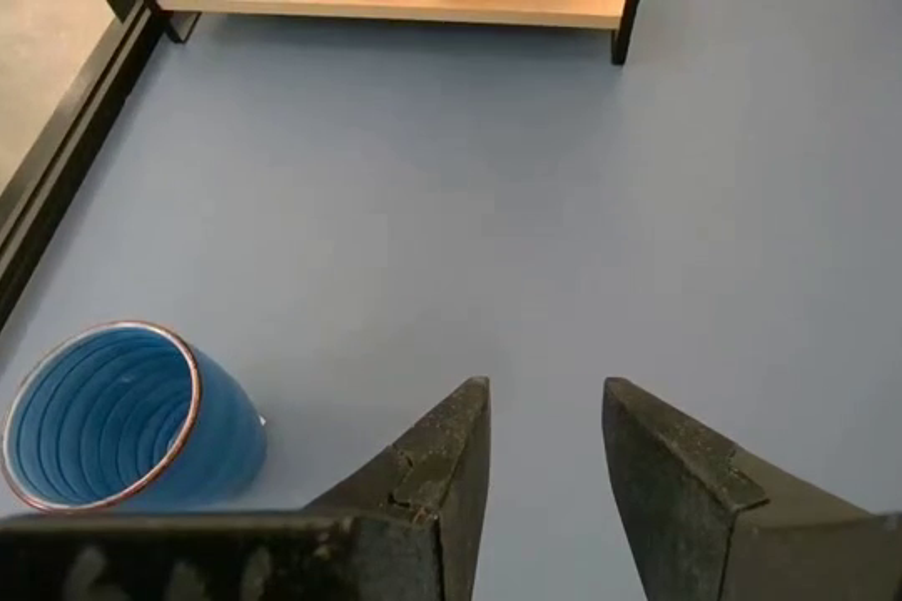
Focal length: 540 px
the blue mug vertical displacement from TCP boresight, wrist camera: 11.6 cm down
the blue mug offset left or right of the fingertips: 21.6 cm left
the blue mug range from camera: 30.0 cm
